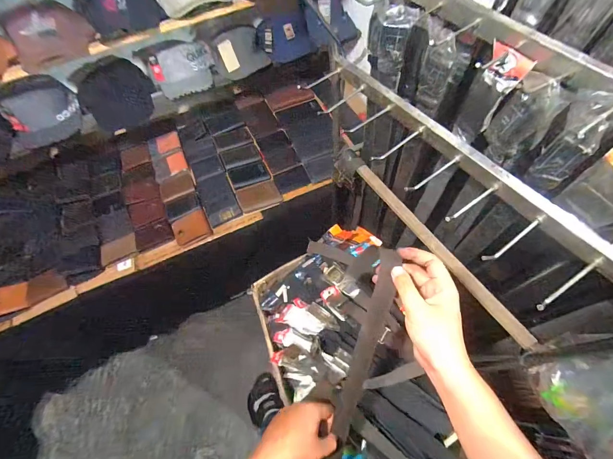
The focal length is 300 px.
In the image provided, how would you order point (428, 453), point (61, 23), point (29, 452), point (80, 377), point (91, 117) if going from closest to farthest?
point (428, 453) → point (61, 23) → point (91, 117) → point (29, 452) → point (80, 377)

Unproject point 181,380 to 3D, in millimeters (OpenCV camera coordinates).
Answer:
(-575, 695, 1374)

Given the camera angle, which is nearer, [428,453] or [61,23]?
[428,453]

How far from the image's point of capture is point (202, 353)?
1478 mm

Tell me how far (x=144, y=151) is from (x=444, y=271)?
118.4cm

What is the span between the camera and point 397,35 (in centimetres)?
45.8

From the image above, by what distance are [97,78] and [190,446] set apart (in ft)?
4.868

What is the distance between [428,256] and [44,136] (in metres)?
1.142

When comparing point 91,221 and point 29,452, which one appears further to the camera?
point 29,452

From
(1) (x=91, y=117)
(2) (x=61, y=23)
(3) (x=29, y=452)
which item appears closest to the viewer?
(2) (x=61, y=23)

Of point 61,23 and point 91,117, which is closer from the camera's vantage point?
point 61,23

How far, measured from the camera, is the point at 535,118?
391mm

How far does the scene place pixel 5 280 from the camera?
40.34 inches

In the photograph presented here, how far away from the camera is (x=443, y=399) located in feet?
1.180

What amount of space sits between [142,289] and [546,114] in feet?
5.741

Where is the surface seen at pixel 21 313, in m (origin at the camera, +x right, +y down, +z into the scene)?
(-0.843, 0.250, 0.885)

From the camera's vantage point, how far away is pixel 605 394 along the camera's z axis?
42.4 centimetres

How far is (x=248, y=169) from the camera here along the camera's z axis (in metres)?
1.080

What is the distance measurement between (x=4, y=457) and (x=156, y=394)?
0.540m

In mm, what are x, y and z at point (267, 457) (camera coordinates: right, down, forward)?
(-50, 296, 388)

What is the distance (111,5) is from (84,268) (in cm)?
78.2

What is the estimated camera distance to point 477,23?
1.433 feet

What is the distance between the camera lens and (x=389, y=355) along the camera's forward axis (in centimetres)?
62.8
